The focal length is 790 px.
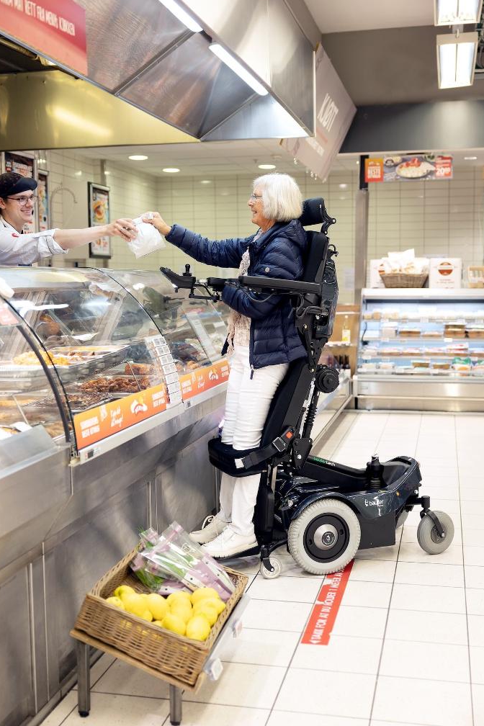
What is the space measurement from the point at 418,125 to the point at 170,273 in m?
5.00

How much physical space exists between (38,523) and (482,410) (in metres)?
6.83

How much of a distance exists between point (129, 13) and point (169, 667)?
9.12 ft

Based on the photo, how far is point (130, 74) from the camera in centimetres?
408

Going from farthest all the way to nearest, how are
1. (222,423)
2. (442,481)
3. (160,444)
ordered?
(442,481) → (222,423) → (160,444)

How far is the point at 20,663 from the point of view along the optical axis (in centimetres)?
247

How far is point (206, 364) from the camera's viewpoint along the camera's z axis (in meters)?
4.39

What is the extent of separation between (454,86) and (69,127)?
3294 millimetres

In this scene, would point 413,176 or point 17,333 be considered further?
point 413,176

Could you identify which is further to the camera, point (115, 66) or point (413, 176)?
point (413, 176)

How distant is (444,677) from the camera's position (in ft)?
9.28

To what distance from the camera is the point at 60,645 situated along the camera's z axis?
274 centimetres

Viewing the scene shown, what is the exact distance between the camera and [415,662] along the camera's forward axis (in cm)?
295

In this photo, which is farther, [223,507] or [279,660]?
[223,507]

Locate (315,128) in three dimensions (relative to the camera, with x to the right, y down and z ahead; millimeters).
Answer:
(529, -1697, 5711)

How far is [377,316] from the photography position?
8.82 m

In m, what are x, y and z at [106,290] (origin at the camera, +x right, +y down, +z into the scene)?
(-0.64, -0.34, 3.71)

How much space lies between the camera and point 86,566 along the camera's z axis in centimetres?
295

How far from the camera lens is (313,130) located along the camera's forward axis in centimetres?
554

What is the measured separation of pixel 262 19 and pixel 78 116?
6.00 feet

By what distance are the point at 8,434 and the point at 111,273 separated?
5.43 ft

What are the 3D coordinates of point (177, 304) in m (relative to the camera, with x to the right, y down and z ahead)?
(-0.36, -0.33, 4.43)

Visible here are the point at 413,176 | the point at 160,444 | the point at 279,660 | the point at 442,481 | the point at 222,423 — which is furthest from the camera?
the point at 413,176
